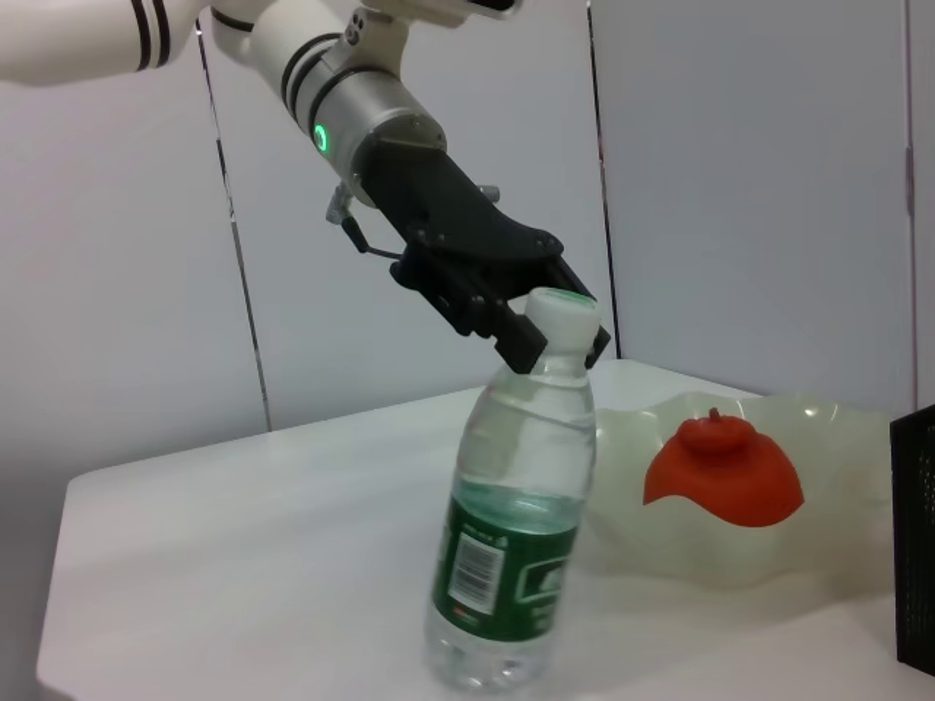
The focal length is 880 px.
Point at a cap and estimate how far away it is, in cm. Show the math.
Location: (563, 310)
Edges: (524, 309), (595, 337)
Span in pixels = √((595 − 524)² + (337 − 309)²) = 76 px
Actual span ≈ 3.3 cm
Depth = focal length × actual span / span in pixels = 880 × 3.3 / 76 = 38.2 cm
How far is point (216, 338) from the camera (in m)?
0.897
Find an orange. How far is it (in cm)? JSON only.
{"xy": [723, 472], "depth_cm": 50.3}
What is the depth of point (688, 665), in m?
0.407
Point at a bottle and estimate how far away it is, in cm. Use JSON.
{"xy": [520, 541], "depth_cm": 37.4}
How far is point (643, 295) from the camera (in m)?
0.972
